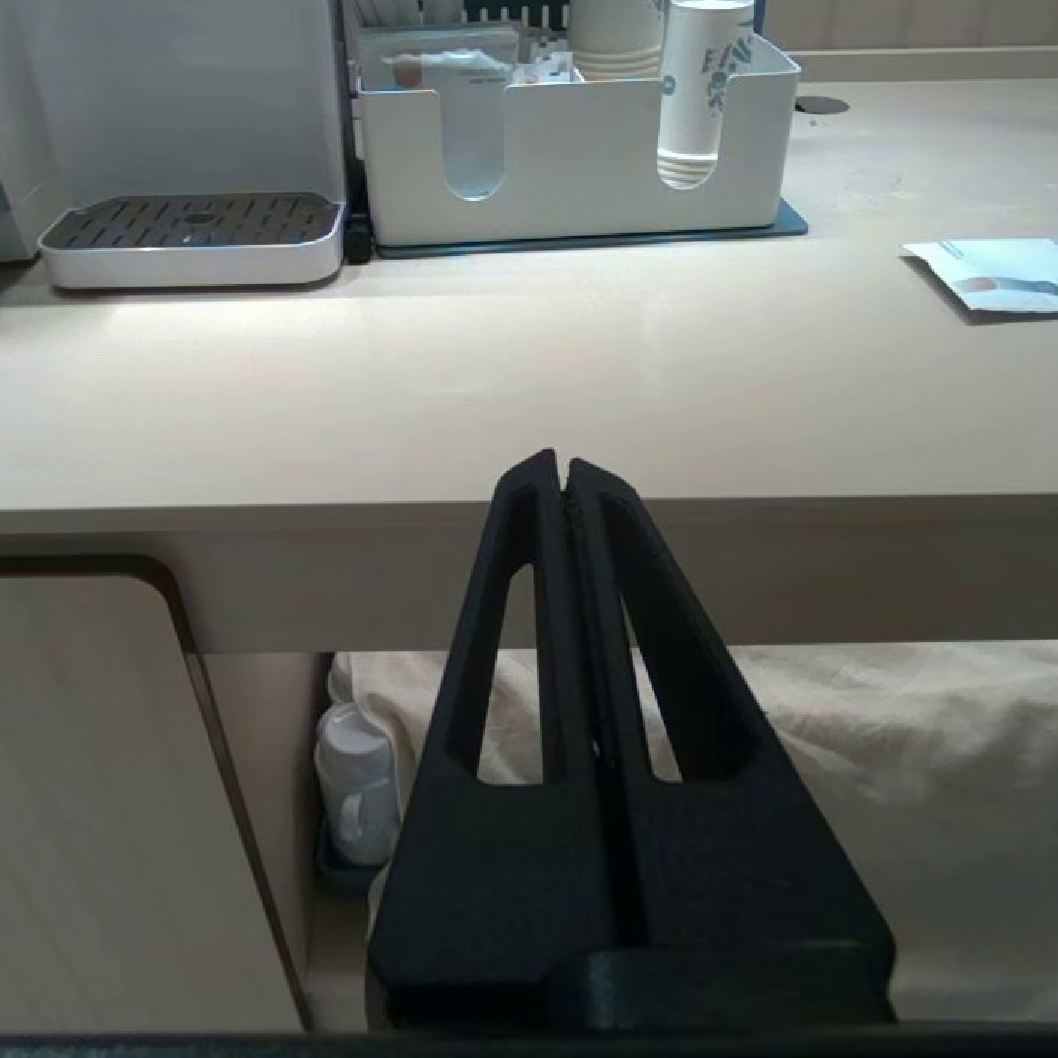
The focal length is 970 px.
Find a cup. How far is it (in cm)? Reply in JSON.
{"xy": [606, 30], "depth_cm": 63.9}
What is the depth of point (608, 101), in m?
0.605
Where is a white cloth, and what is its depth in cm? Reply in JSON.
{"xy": [1025, 768], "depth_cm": 72.9}
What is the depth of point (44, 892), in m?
0.643
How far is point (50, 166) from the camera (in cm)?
64.6
